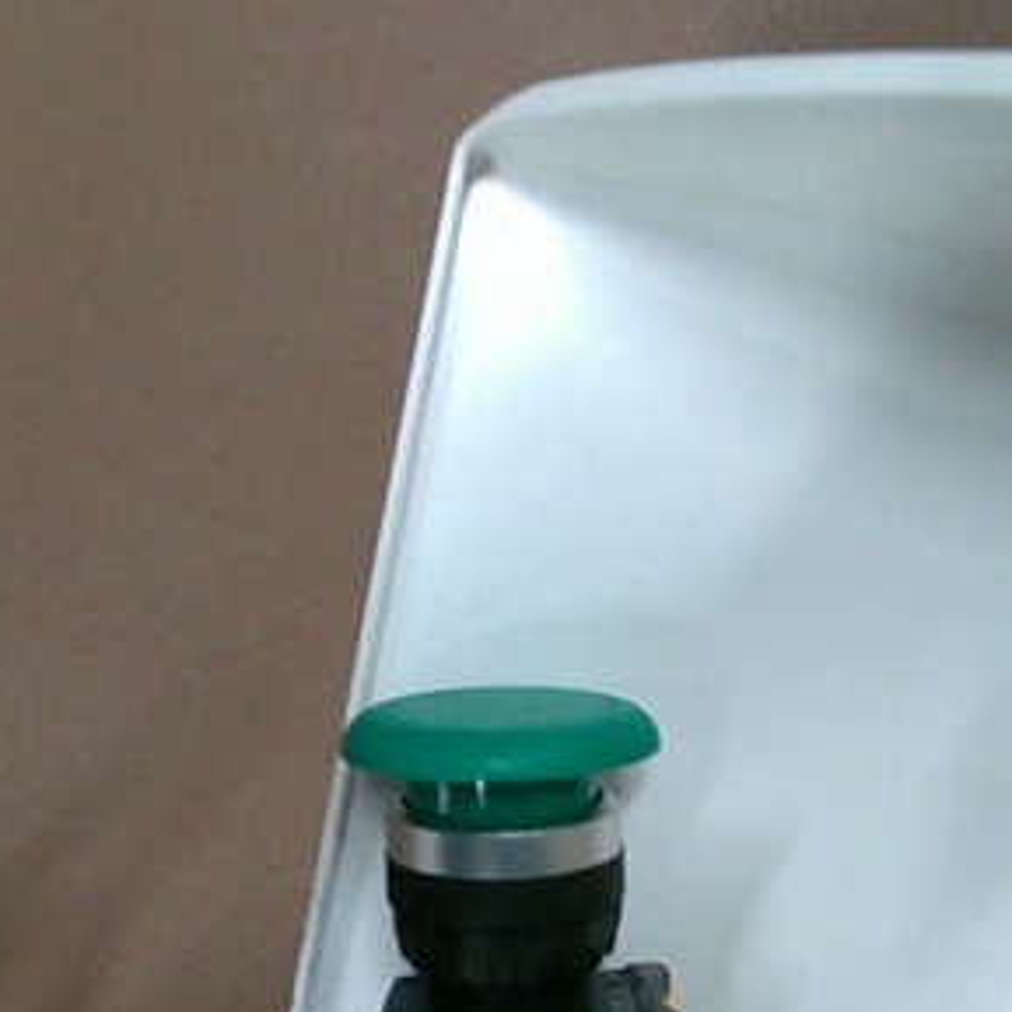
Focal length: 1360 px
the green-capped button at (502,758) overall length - 3.9 cm
